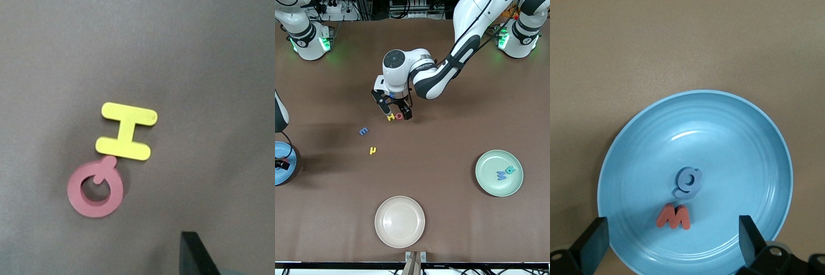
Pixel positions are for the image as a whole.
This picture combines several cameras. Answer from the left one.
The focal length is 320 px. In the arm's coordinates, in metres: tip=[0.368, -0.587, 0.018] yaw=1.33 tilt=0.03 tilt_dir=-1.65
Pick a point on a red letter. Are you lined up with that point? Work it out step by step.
Red letter: pixel (95, 189)
Spot straight below the gripper: (91, 224)
Offset right in the image ≈ 0.003 m
Offset up in the image ≈ 0.022 m
Image right, in the arm's axes = (cos(yaw), sin(yaw)) = (cos(1.33), sin(1.33)) = (0.238, 0.971)
Image up, in the arm's axes = (-sin(yaw), cos(yaw)) = (-0.971, 0.238)
Move = offset right × image right + offset up × image up = 0.003 × (0.238, 0.971) + 0.022 × (-0.971, 0.238) = (-0.021, 0.008) m
Target = tip + move = (0.368, -0.587) + (-0.021, 0.008) = (0.347, -0.579) m
Distance to move = √((-0.021)² + 0.008²) = 0.022 m
Lined up (within 0.02 m)? 0.022 ≥ 0.02, so no
